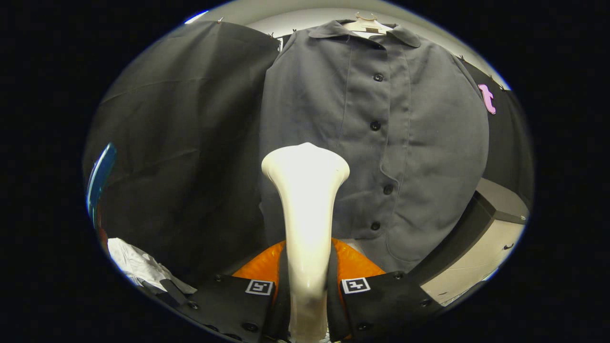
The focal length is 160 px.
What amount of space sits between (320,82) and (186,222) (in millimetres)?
856

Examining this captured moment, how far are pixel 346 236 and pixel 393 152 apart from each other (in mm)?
202

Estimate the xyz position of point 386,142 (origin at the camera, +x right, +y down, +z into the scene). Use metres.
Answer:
(0.121, -0.063, 0.219)

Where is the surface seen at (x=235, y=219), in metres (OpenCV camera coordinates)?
(-0.476, 0.310, 0.889)

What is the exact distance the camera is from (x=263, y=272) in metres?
0.083

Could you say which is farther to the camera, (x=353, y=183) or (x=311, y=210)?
(x=353, y=183)

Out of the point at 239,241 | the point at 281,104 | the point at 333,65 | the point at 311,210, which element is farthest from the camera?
the point at 239,241

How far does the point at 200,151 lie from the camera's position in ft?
1.964

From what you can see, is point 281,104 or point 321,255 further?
point 281,104

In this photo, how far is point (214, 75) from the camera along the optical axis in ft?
1.670

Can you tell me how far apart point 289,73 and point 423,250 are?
1.504ft

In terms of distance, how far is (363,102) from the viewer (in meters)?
0.211

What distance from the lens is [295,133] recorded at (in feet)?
0.890

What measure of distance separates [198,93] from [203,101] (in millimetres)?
57

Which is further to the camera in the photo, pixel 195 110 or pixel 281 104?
pixel 195 110

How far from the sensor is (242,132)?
81.4 cm

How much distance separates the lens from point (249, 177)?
3.130 ft

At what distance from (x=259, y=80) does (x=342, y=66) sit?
0.890 meters

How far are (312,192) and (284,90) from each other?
0.244m

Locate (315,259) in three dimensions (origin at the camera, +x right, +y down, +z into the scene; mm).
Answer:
(5, 70, 103)

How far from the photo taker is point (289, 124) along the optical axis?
0.268 m

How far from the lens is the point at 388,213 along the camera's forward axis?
24.2 cm

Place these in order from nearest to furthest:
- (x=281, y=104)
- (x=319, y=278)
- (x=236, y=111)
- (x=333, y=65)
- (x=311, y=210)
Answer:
1. (x=319, y=278)
2. (x=311, y=210)
3. (x=333, y=65)
4. (x=281, y=104)
5. (x=236, y=111)
